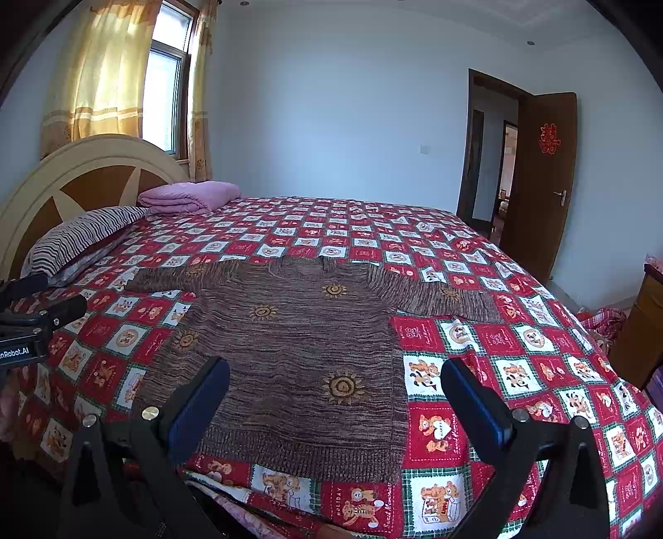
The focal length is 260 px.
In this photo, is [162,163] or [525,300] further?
[162,163]

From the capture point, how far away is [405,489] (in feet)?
0.681

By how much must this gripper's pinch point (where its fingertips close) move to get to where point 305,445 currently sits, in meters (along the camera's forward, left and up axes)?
(0.123, 0.035, -0.148)

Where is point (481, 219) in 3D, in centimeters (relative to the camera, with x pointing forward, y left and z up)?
(368.5, -248.7, 112.4)

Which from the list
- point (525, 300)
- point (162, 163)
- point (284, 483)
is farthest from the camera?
point (162, 163)

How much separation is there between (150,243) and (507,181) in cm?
482.6

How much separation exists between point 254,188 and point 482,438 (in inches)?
99.23

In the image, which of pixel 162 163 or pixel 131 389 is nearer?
pixel 131 389

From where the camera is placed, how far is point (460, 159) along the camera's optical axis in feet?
6.790

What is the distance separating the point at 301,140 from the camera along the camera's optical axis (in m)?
2.038

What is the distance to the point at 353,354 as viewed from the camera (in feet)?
1.237

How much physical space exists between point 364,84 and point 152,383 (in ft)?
8.317

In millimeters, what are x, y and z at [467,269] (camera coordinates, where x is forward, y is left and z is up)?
(688, -398, 49)

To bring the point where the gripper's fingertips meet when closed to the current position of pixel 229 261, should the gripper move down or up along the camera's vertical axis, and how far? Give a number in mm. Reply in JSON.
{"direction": "up", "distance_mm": 105}

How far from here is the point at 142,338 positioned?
14.41 inches

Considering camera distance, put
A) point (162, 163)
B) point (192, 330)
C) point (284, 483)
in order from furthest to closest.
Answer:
point (162, 163) > point (192, 330) > point (284, 483)

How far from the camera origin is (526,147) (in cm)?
188.1

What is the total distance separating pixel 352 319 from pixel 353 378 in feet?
0.445

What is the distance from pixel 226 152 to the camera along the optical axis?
6.728ft

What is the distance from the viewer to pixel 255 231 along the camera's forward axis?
89.7cm

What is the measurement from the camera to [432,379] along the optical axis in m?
0.338

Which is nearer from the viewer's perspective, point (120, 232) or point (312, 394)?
point (312, 394)

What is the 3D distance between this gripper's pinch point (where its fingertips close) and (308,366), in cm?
24.1

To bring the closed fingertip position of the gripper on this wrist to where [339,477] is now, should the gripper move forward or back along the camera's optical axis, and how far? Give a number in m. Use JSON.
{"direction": "forward", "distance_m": 0.094}

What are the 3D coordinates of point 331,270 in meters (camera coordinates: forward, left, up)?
(0.611, 0.007, 0.036)

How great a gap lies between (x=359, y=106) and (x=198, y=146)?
1435 mm

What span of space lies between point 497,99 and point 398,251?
427.8cm
